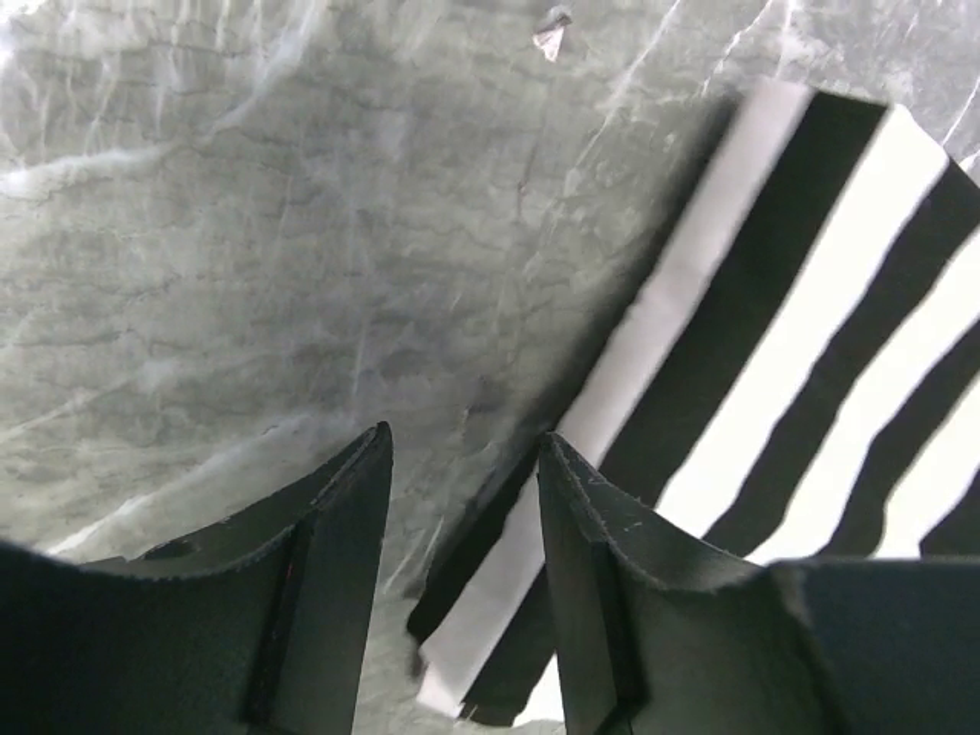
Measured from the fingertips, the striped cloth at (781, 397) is 10.0 cm away.
